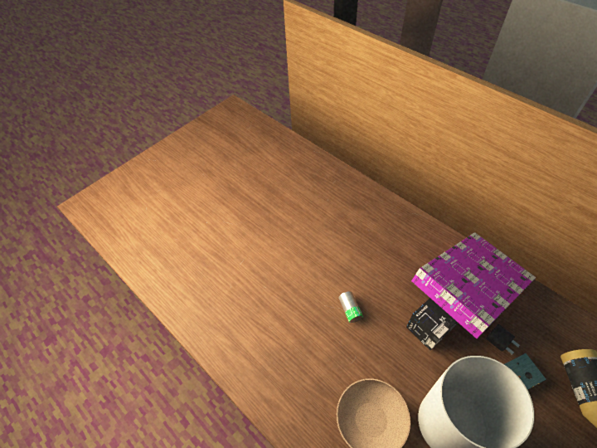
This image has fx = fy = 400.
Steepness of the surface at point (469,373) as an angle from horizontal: 88 degrees
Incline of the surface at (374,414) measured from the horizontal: 0 degrees
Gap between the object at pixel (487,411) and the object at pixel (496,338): 124 mm
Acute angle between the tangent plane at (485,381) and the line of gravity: 2 degrees
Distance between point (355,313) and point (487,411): 302 mm
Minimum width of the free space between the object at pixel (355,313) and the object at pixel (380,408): 128 mm
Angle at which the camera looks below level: 54 degrees
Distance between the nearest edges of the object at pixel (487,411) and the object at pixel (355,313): 195 mm
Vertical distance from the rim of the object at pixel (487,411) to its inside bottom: 188 mm
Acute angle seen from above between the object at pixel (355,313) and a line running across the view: 71 degrees
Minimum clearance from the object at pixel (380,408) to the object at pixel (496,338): 235 mm
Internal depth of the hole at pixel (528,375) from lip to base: 13 mm
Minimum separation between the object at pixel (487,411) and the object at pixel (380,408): 21 mm
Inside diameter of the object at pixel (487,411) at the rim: 131 mm
